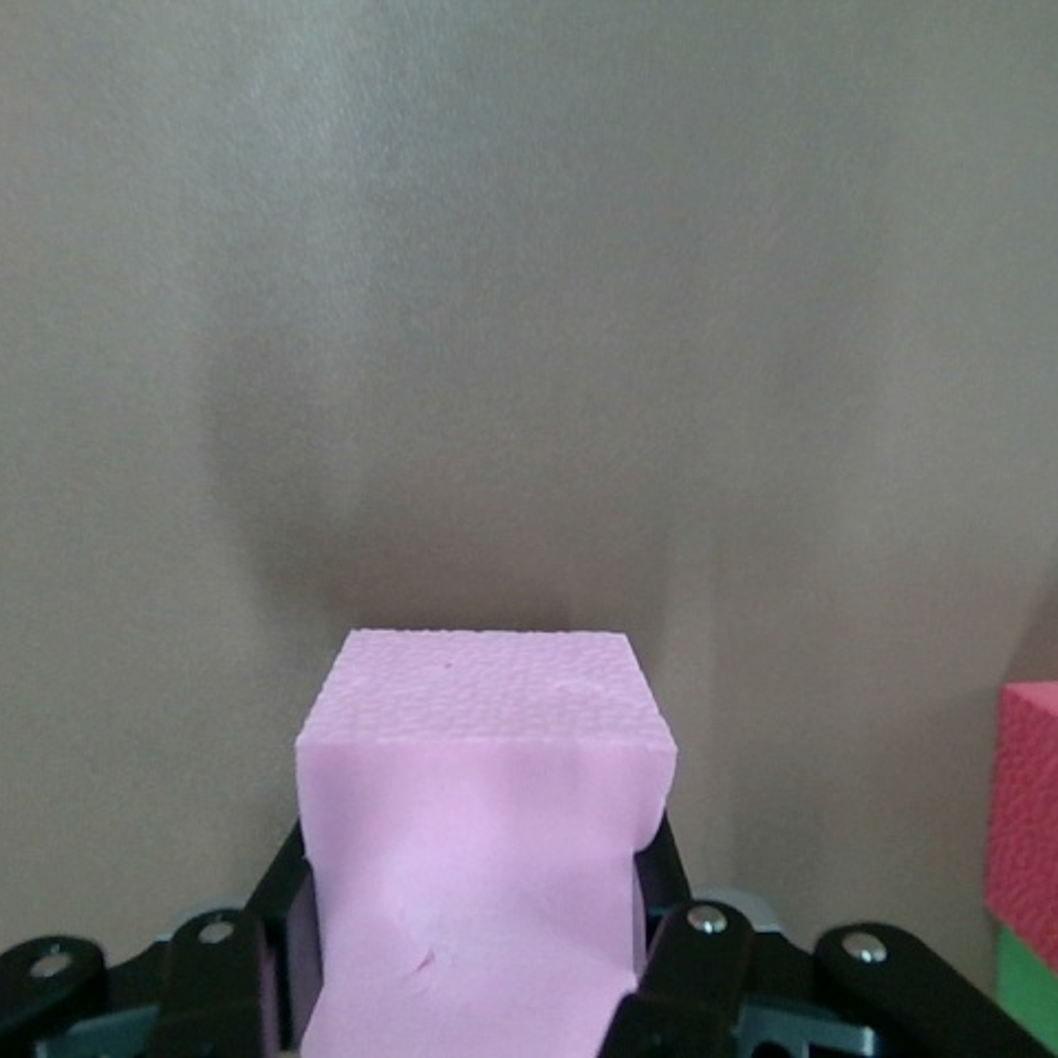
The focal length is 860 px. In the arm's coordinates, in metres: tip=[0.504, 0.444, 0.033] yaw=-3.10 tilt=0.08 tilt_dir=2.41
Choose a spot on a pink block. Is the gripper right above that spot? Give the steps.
Pink block: at (477, 759)
Where the gripper would land: (482, 842)
Gap right in the picture ≈ 0.000 m
Gap up in the picture ≈ 0.031 m
Picture right, in the arm's axes = (cos(yaw), sin(yaw)) = (cos(-3.10), sin(-3.10)) = (-0.999, -0.042)
Picture up, in the arm's axes = (-sin(yaw), cos(yaw)) = (0.042, -0.999)
Move = gap right × picture right + gap up × picture up = 0.000 × (-0.999, -0.042) + 0.031 × (0.042, -0.999) = (0.001, -0.031) m
Target = tip + move = (0.504, 0.444) + (0.001, -0.031) = (0.505, 0.413) m
Length of the move = √(0.001² + (-0.031)²) = 0.031 m
Lined up (within 0.02 m)? 0.031 ≥ 0.02, so no
